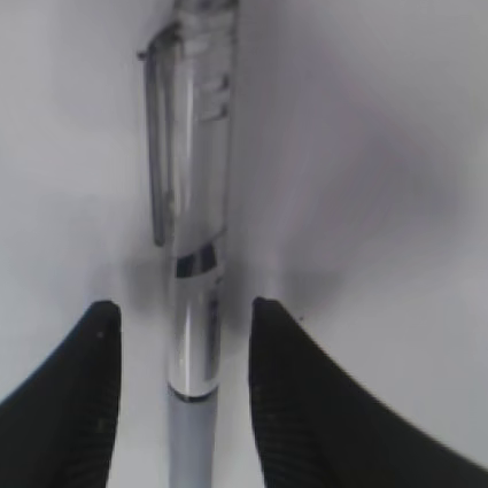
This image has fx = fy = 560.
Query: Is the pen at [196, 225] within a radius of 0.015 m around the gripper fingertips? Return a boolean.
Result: false
